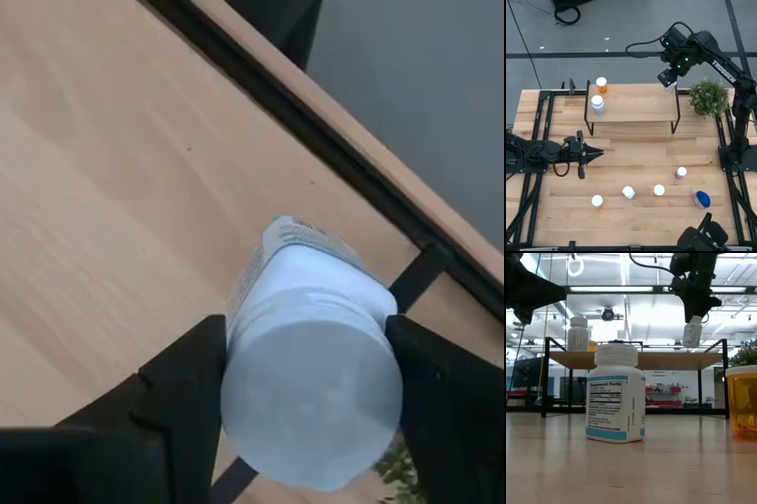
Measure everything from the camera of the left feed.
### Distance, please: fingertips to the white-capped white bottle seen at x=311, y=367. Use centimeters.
2.2 cm.

